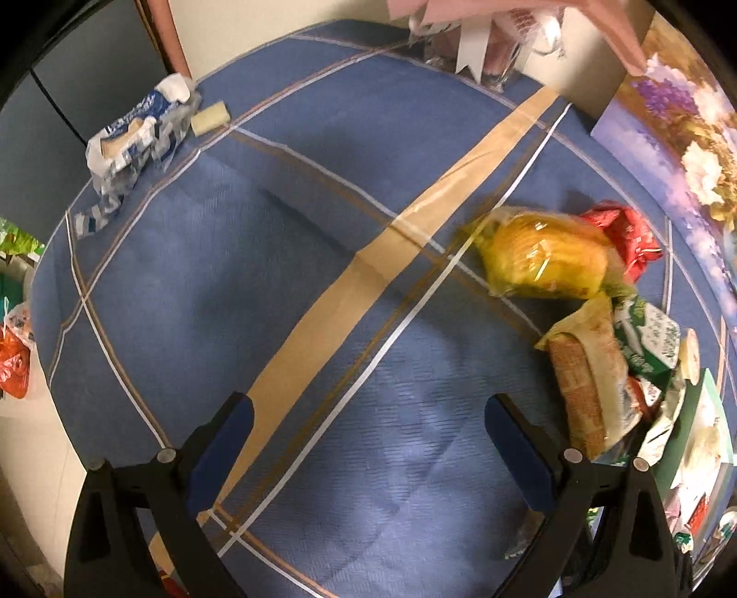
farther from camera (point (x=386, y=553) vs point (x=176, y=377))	Point (x=176, y=377)
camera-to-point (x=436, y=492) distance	12.7 centimeters
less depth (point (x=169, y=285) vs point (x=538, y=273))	Point (x=538, y=273)
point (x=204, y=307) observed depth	15.5 centimeters
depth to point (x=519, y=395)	14.0 centimeters
